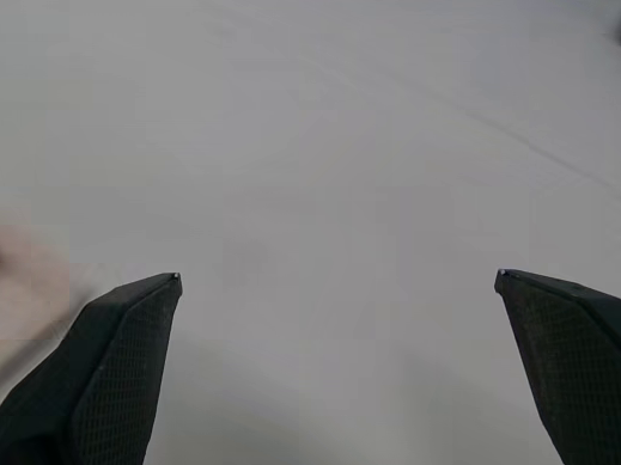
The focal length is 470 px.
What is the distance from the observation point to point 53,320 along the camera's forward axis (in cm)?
12.8

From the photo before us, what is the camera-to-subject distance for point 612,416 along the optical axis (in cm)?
6.7

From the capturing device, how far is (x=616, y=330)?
0.070 m

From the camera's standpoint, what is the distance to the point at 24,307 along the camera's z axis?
0.430ft

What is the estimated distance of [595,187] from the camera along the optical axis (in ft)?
0.891

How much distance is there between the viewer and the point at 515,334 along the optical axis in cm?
9.9

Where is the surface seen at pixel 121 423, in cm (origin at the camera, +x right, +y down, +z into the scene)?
(-2.8, 2.8, 6.8)

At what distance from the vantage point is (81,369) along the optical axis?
6.1 cm

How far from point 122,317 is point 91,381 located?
13 mm

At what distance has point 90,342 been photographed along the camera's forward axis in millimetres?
66

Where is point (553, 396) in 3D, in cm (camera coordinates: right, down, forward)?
(4.2, 2.9, 8.2)

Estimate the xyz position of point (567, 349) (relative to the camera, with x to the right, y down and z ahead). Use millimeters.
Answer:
(43, 19, 79)

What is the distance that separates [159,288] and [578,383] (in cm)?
7.4

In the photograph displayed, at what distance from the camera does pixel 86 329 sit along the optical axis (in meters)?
0.068

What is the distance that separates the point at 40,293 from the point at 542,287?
13.1cm

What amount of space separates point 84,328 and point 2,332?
0.078 metres
